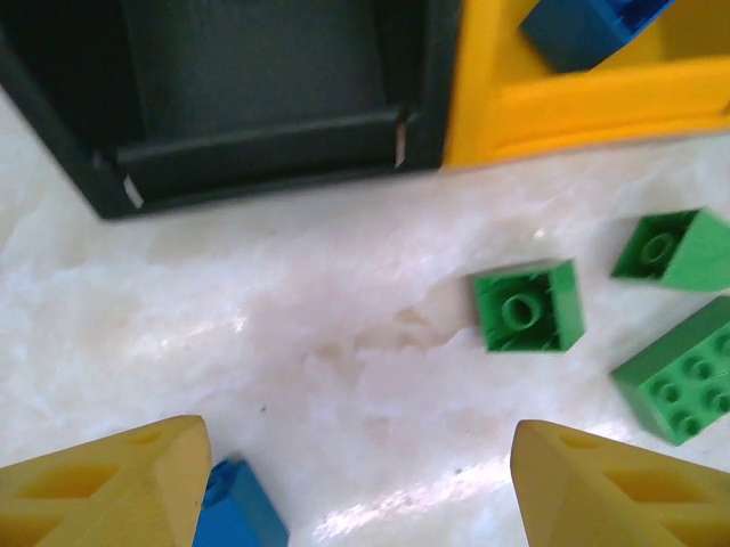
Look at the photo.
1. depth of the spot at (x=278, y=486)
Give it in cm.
Looks like 19.0 centimeters.
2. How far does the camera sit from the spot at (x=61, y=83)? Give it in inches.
Around 4.8 inches.
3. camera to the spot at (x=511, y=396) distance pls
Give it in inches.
Around 7.7 inches.
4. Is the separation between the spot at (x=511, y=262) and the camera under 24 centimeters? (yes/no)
yes
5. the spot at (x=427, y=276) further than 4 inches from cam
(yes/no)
yes
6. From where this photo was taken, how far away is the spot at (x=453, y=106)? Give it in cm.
Around 13.8 centimeters.
